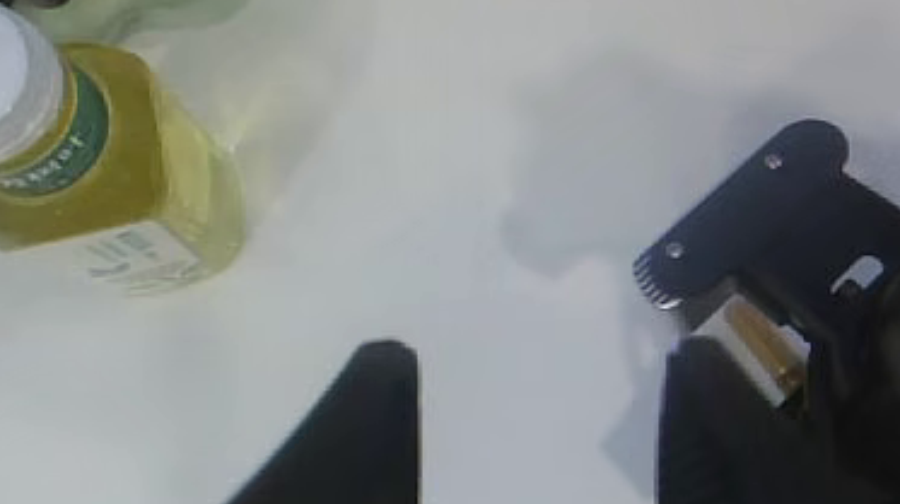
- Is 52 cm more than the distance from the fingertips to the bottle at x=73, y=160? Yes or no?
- Yes.
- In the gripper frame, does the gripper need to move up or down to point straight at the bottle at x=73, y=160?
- Down.
